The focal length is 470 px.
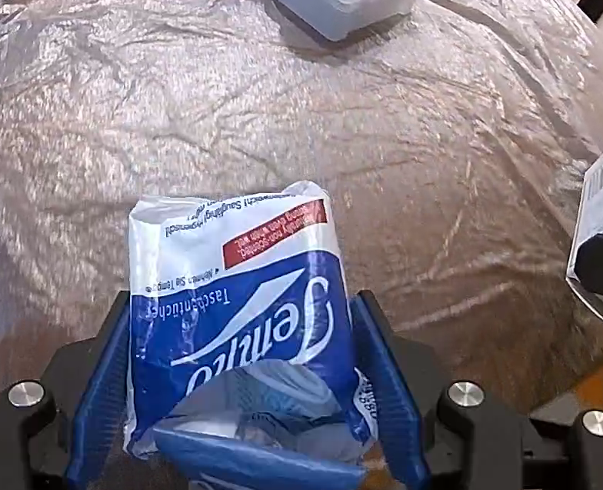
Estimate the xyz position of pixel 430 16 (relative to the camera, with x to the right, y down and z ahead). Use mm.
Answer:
(84, -138, 262)

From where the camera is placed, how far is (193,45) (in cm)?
19.5

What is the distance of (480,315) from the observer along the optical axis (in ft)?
0.554

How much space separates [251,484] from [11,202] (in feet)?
0.390

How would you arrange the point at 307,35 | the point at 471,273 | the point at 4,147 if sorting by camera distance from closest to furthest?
the point at 4,147, the point at 471,273, the point at 307,35

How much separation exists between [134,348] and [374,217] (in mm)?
107

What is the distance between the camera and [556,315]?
0.587ft

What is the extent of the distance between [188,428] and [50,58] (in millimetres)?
166

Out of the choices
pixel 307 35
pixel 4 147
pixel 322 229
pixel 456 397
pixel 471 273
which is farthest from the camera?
pixel 307 35

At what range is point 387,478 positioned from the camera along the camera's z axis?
132mm

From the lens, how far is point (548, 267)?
19.0 cm

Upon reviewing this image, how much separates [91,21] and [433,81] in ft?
0.567

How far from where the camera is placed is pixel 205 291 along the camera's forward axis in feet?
0.335

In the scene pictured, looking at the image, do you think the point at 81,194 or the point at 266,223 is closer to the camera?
the point at 266,223

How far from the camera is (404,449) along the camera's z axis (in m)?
0.077

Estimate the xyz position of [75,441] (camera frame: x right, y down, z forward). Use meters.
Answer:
(-0.036, 0.034, 0.067)

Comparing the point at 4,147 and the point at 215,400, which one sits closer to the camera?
the point at 215,400

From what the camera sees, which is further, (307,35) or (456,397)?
(307,35)

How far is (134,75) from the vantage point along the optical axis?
0.178 meters

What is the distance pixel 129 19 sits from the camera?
0.635ft

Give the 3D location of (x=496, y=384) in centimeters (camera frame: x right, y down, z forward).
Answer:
(7.1, 5.1, 15.7)

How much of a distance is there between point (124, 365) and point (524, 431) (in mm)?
83

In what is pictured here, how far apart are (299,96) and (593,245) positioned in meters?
0.136
